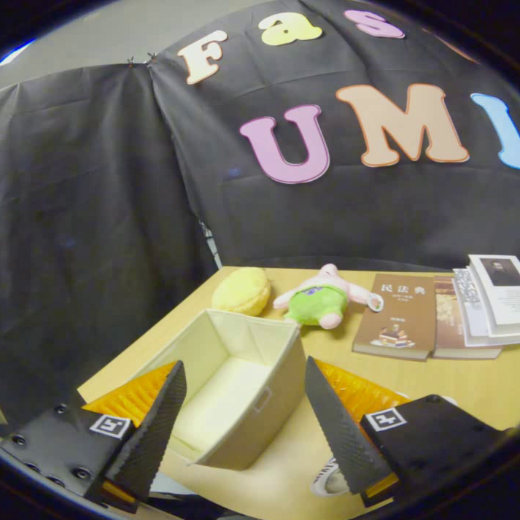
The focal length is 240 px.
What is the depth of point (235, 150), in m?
0.816
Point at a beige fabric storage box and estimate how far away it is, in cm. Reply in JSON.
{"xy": [277, 379], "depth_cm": 27.8}
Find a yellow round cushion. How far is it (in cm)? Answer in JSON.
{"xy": [241, 291], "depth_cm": 61.9}
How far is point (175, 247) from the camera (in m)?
0.973
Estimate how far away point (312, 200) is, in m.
0.773
